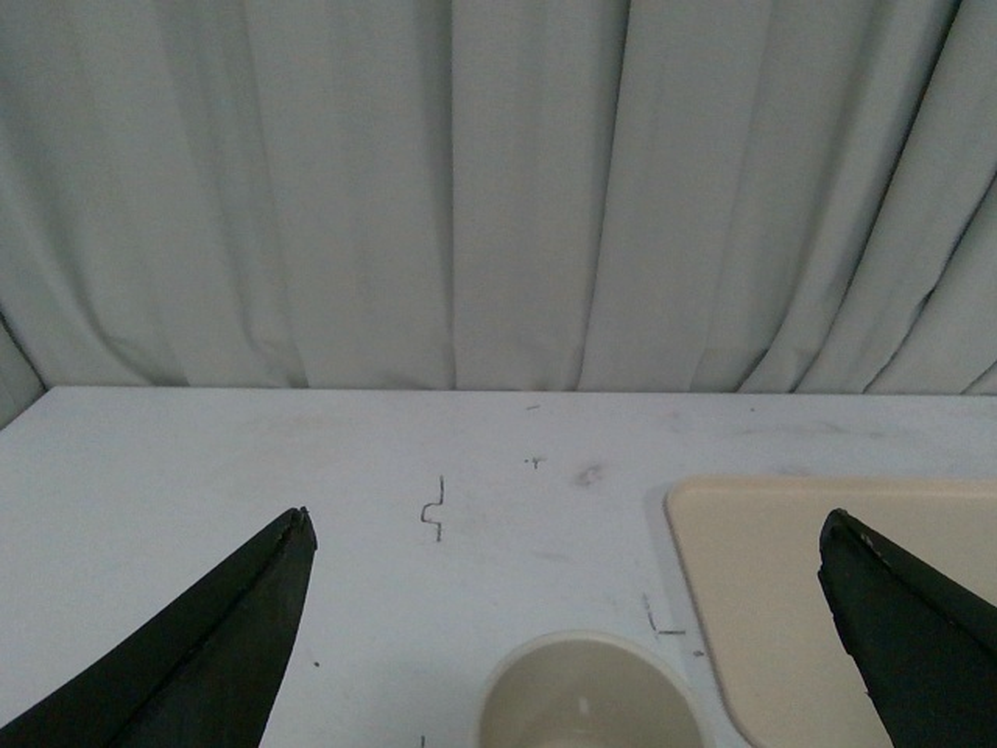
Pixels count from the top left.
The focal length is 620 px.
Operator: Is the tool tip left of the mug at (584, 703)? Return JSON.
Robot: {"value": true}
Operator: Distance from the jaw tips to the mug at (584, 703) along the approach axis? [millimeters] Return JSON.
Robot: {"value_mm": 103}
